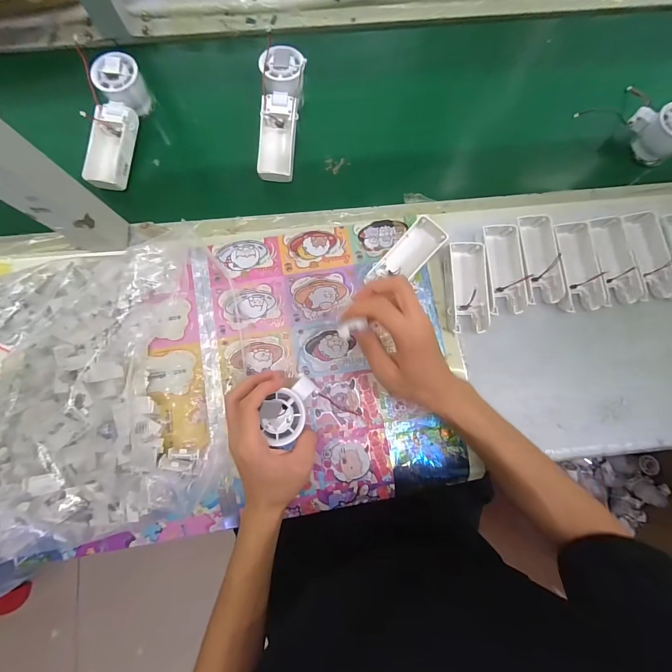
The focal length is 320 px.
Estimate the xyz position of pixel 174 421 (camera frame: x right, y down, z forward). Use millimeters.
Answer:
(-188, 99, 376)

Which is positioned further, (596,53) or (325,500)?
(596,53)

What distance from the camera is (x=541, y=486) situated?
0.315 metres

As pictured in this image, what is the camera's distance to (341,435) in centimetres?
38.1

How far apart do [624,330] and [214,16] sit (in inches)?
28.39

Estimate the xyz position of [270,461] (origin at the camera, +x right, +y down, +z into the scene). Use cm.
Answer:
(-6.3, 11.9, 30.9)

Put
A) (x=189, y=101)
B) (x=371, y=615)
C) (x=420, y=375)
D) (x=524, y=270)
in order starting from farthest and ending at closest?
(x=189, y=101), (x=371, y=615), (x=524, y=270), (x=420, y=375)

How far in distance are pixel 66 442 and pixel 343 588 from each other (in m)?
0.417

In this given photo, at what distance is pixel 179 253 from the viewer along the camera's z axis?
382 millimetres

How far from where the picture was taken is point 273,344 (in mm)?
392

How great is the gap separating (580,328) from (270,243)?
0.395 meters

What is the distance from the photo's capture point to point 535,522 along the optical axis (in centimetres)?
33.1

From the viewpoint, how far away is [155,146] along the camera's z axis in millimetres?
492

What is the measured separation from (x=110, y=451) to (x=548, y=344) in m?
0.514

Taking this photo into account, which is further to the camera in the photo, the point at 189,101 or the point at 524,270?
the point at 189,101

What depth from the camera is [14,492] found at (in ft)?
1.057

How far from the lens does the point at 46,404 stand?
0.346 m

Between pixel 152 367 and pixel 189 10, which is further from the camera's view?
pixel 189 10

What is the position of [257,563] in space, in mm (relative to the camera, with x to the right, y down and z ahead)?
(-77, 221, 318)

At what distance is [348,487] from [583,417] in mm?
294

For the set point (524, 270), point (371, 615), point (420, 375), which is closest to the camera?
point (420, 375)

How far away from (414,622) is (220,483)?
33.9 centimetres

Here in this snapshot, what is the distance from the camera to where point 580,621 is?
354 millimetres
